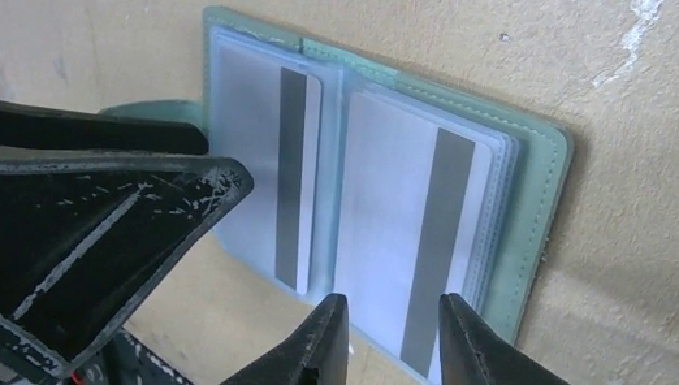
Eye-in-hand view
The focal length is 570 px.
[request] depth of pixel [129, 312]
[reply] Approximately 7 in.
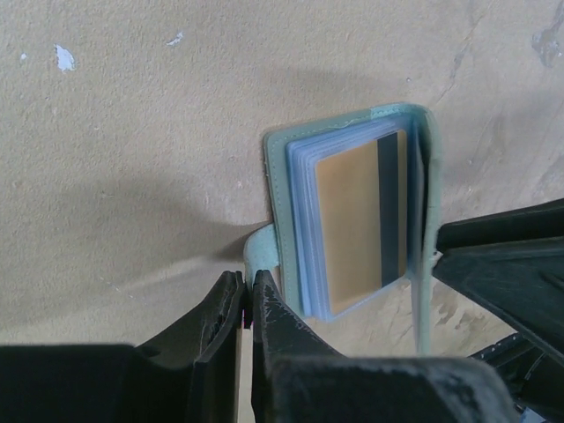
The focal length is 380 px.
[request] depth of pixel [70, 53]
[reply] Approximately 5 in.
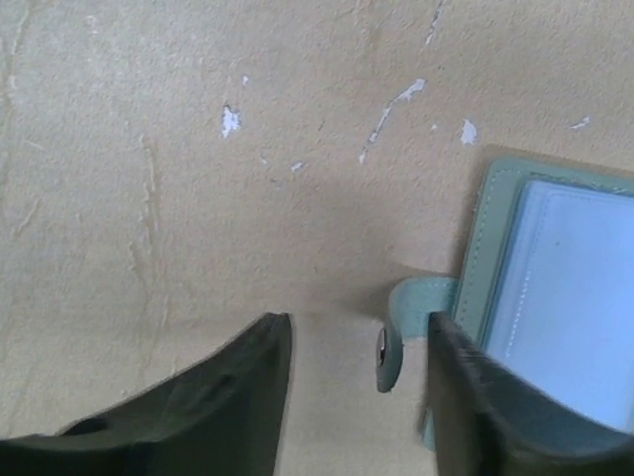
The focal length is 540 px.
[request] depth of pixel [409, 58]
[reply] Approximately 6 in.
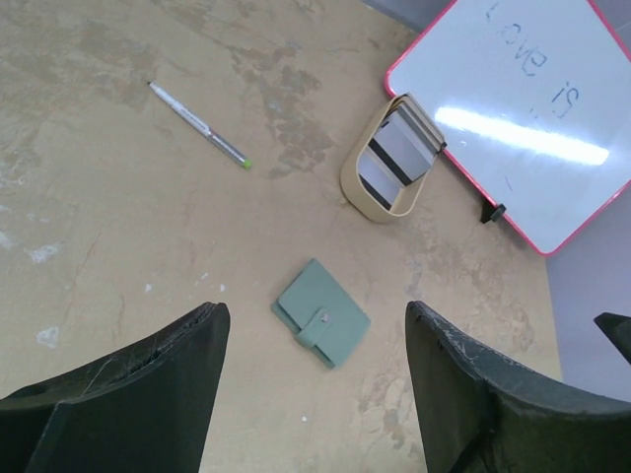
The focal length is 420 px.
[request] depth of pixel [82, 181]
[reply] Approximately 15 in.
